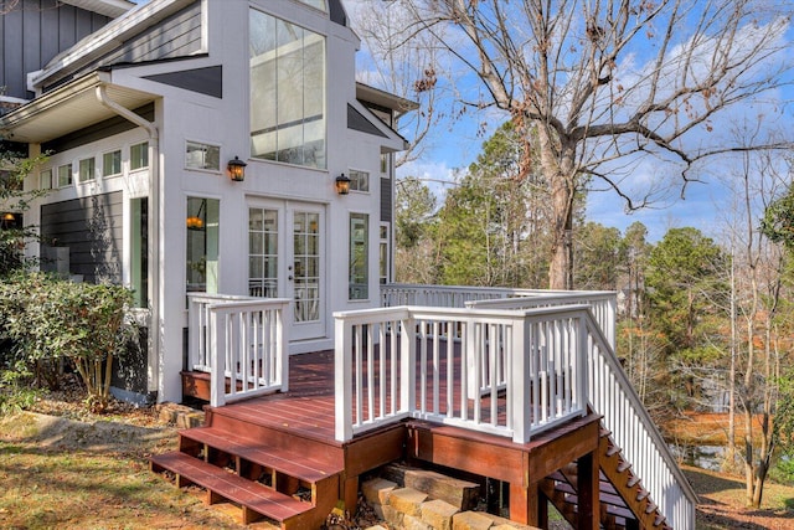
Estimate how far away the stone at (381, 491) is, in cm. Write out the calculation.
Edges: (361, 487), (398, 487)
Real size ≈ 24.0 cm
Apparent size = 398 − 361 = 37 px
Focal length ≈ 520 px
Distance = focal length × real size / apparent size = 520 × 24.0 / 37 = 337.3 cm
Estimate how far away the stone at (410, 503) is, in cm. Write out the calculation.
Edges: (388, 498), (427, 498)
Real size ≈ 24.4 cm
Apparent size = 427 − 388 = 39 px
Distance = focal length × real size / apparent size = 520 × 24.4 / 39 = 325.3 cm
